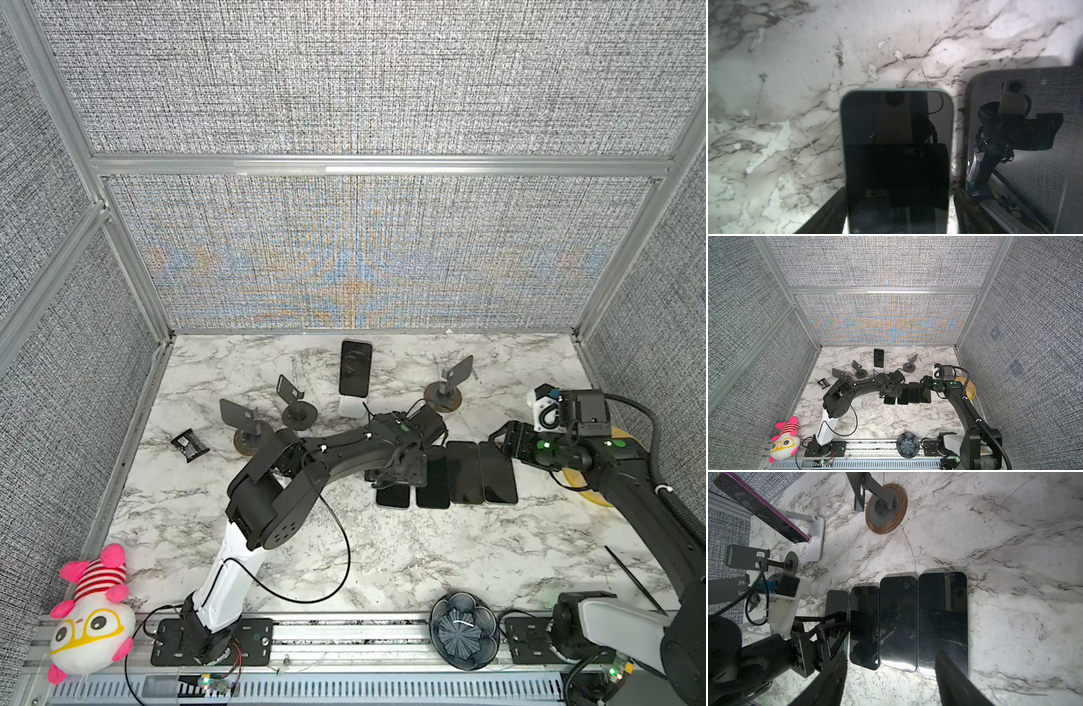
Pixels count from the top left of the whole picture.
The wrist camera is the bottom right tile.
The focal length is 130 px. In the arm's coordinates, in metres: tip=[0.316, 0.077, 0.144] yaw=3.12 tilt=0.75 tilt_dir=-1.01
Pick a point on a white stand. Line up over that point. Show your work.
White stand: pixel (814, 539)
Spot straight below the gripper: (925, 629)
Gap right in the image ≈ -0.284 m
Gap up in the image ≈ 0.201 m
Image right, in the arm's axes = (cos(yaw), sin(yaw)) = (cos(3.12), sin(3.12)) = (-1.000, 0.022)
Image up, in the arm's axes = (-sin(yaw), cos(yaw)) = (-0.022, -1.000)
Move = gap right × image right + gap up × image up = -0.284 × (-1.000, 0.022) + 0.201 × (-0.022, -1.000) = (0.280, -0.207) m
Goal = tip + move = (0.316, 0.077) + (0.280, -0.207) = (0.596, -0.130) m
Distance to move = √(0.280² + (-0.207)²) = 0.348 m
Lined up before the move (within 0.02 m)? 0.348 ≥ 0.02, so no
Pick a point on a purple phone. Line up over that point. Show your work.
Purple phone: pixel (762, 506)
Spot straight below the gripper: (925, 629)
Gap right in the image ≈ -0.267 m
Gap up in the image ≈ 0.208 m
Image right, in the arm's axes = (cos(yaw), sin(yaw)) = (cos(3.12), sin(3.12)) = (-1.000, 0.022)
Image up, in the arm's axes = (-sin(yaw), cos(yaw)) = (-0.022, -1.000)
Move = gap right × image right + gap up × image up = -0.267 × (-1.000, 0.022) + 0.208 × (-0.022, -1.000) = (0.262, -0.214) m
Goal = tip + move = (0.316, 0.077) + (0.262, -0.214) = (0.578, -0.137) m
Distance to move = √(0.262² + (-0.214)²) = 0.338 m
Lined up before the move (within 0.02 m)? 0.338 ≥ 0.02, so no
